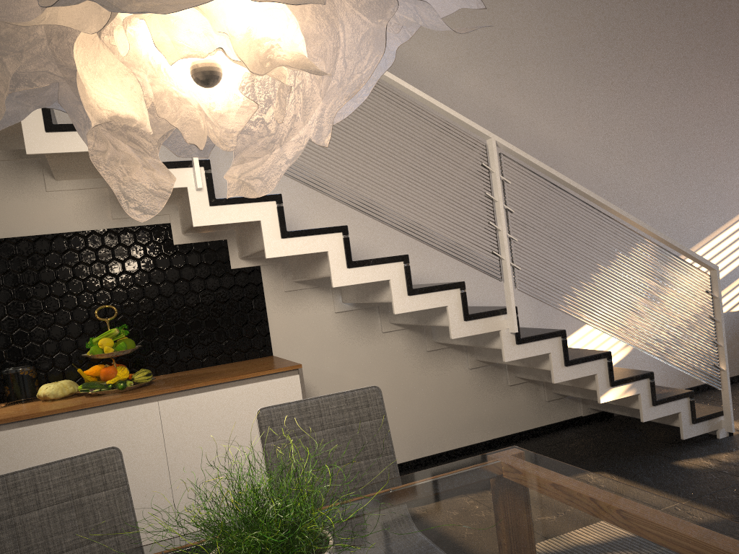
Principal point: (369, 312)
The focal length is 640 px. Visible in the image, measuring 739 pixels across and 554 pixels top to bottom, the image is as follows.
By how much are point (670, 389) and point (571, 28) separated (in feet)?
8.61

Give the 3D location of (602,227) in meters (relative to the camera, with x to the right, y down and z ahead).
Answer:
(1.27, -0.46, 3.49)

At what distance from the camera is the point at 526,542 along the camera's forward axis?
1.30m

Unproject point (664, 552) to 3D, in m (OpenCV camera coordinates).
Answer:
(0.55, 0.45, 1.19)

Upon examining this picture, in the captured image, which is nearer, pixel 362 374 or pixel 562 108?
pixel 362 374

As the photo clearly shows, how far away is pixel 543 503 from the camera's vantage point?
1.49 m

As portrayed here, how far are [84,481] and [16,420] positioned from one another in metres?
1.26

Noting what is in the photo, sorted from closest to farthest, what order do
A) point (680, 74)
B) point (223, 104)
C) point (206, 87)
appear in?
point (206, 87) < point (223, 104) < point (680, 74)

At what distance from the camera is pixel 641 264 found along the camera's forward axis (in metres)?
3.60

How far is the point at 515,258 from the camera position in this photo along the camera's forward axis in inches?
129

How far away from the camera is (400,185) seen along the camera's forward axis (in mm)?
3034

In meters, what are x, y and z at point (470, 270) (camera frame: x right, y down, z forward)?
(0.67, -0.28, 4.28)

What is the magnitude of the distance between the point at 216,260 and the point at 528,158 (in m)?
1.79

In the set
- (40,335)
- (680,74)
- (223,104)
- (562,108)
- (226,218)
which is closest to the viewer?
(223,104)

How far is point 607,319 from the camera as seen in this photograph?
351 cm

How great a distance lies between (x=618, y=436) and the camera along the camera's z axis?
13.9 feet

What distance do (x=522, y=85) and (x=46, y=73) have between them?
384 cm

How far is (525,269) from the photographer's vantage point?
10.9 feet

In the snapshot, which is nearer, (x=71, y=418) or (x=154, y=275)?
(x=71, y=418)

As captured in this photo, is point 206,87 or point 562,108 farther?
point 562,108

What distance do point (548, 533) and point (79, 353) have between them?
110 inches

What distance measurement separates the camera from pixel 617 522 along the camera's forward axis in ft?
4.39

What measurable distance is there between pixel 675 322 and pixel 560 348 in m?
0.79
